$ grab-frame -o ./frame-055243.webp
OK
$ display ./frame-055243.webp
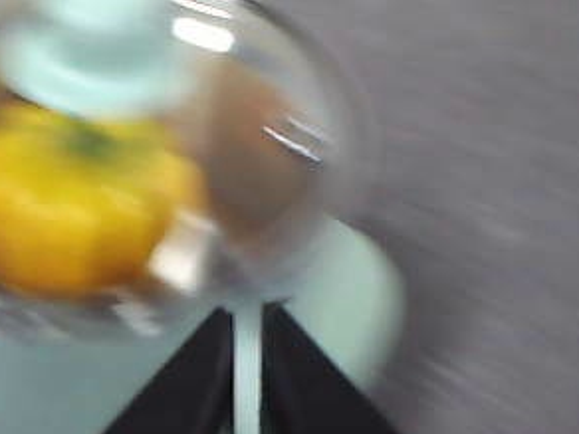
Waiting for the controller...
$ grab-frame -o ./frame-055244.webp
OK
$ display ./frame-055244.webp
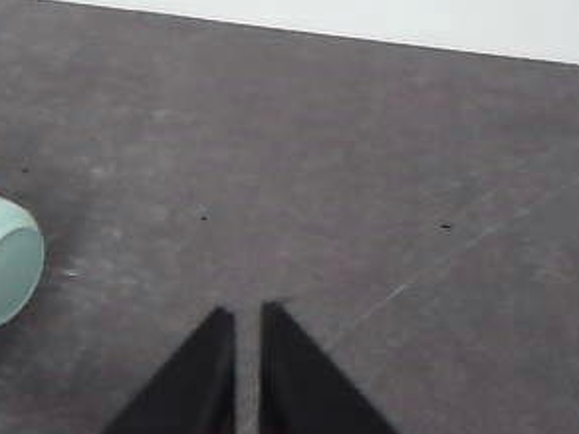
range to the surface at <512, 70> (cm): 71
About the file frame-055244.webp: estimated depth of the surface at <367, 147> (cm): 55
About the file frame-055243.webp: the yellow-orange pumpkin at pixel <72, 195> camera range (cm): 29
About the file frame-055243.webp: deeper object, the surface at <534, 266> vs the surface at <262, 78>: surface at <534, 266>
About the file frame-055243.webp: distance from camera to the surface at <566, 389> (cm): 40
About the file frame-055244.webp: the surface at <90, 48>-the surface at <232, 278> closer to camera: surface at <232, 278>
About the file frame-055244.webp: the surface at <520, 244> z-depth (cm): 47
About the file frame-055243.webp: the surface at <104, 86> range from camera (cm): 23
